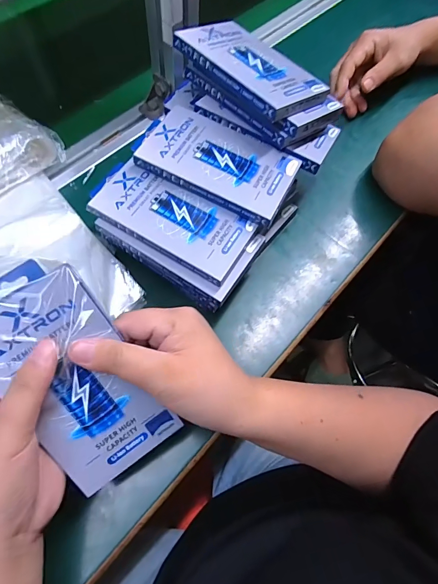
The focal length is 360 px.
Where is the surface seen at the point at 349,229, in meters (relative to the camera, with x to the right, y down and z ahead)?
(0.145, -0.070, 0.402)

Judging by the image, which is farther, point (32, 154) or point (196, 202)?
point (32, 154)

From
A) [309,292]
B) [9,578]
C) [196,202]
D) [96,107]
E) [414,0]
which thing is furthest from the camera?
[414,0]

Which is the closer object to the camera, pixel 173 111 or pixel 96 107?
pixel 173 111

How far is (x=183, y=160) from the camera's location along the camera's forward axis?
318 millimetres

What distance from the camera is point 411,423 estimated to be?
27.2 cm

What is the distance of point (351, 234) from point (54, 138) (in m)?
0.34

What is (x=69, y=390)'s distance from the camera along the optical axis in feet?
0.75

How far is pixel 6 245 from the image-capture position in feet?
1.15

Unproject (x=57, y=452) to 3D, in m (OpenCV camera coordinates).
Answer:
(-0.104, 0.103, 0.232)

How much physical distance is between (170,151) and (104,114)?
211mm

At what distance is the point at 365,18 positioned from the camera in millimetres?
642

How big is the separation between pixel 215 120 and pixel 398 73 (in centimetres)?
27.1

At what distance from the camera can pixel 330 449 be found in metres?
0.26

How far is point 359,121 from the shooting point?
47.4 cm

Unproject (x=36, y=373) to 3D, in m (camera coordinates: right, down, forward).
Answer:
(-0.104, 0.046, 0.205)

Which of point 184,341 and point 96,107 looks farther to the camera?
point 96,107

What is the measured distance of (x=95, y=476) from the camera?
0.24 metres

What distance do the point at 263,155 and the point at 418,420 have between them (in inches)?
10.04

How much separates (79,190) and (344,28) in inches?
22.31

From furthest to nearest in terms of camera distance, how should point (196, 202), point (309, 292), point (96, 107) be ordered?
point (96, 107) → point (309, 292) → point (196, 202)

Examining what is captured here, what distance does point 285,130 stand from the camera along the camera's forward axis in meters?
0.32

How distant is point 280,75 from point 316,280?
194mm
